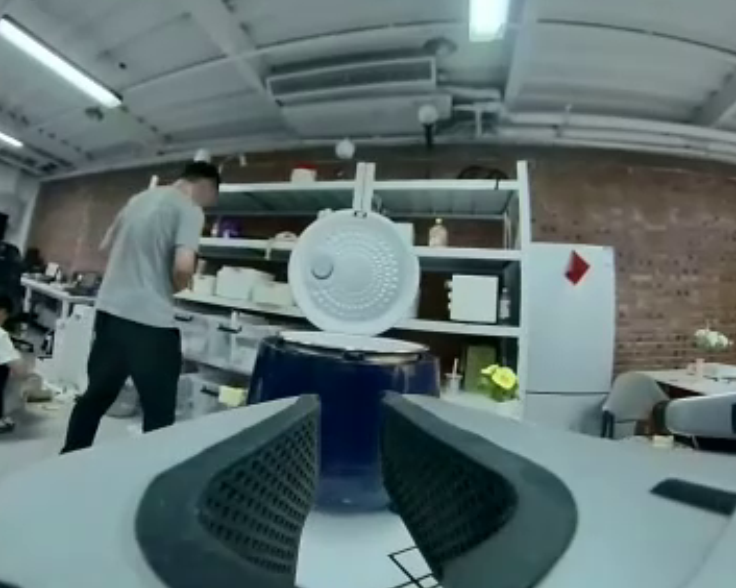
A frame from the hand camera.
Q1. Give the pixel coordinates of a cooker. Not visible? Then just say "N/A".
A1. [347, 372]

